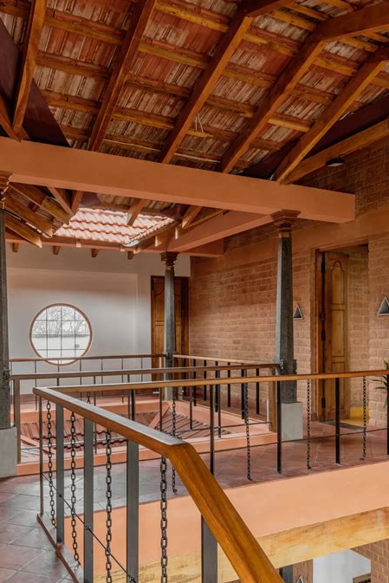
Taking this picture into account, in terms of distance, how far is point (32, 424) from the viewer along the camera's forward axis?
835cm

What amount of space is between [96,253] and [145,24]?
6.90m

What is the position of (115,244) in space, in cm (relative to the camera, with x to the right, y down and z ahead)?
(-141, -84, 885)

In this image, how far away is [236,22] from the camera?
4.13 metres

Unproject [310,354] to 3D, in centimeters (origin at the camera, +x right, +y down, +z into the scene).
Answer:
(179, 97, 765)

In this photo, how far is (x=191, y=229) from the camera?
8.04 meters

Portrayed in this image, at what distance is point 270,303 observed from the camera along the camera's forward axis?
8827 millimetres

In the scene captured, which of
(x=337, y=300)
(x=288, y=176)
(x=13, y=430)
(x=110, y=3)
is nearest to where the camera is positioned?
(x=110, y=3)

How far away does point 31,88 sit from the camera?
439 cm

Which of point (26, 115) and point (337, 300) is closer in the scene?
point (26, 115)

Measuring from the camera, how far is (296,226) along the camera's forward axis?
803 cm

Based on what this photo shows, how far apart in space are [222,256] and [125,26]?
6.47 m

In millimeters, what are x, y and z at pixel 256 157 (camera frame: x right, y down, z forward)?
(766, -1650, 6087)

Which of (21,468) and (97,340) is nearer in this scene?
(21,468)

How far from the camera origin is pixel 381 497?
4.96m

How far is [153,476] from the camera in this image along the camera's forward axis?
184 inches

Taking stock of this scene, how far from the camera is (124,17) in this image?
4.05 meters

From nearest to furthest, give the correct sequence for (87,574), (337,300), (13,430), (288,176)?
(87,574), (13,430), (288,176), (337,300)

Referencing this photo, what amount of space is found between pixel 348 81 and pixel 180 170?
1979 mm

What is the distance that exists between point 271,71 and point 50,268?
6.74 metres

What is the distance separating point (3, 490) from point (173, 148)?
365cm

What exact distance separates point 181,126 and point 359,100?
2087 millimetres

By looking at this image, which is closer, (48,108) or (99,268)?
(48,108)
